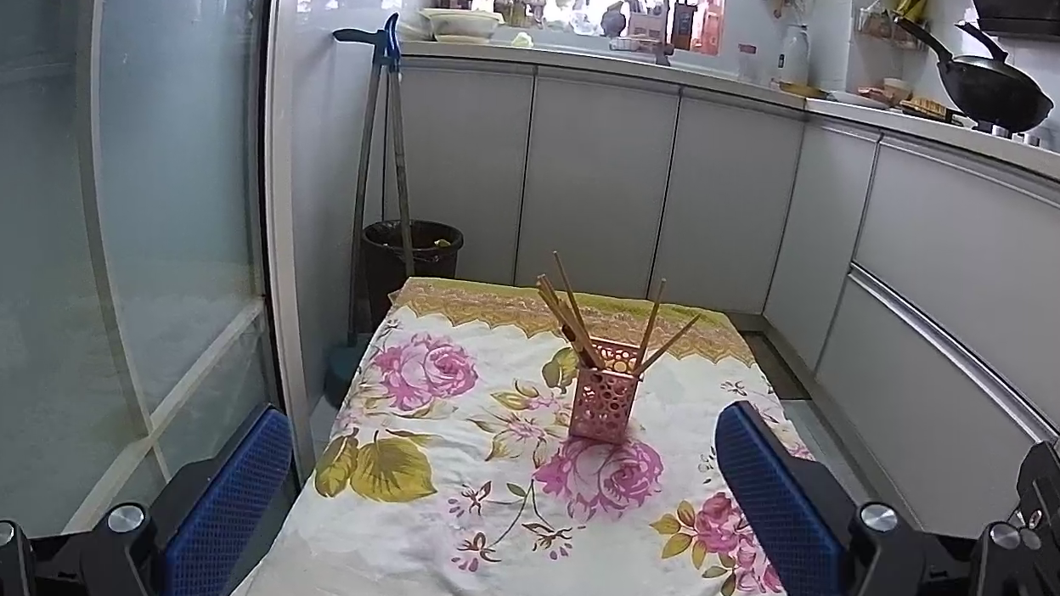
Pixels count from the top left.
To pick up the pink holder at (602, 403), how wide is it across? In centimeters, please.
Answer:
roughly 6.7 cm
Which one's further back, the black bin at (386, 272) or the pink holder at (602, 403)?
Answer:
The farther one is the black bin.
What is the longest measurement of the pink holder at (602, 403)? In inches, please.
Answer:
It's 4.8 in long.
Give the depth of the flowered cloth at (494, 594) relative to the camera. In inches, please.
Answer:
Depth: 14.9 in.
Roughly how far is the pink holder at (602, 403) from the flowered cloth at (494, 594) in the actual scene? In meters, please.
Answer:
Somewhere around 0.265 m.
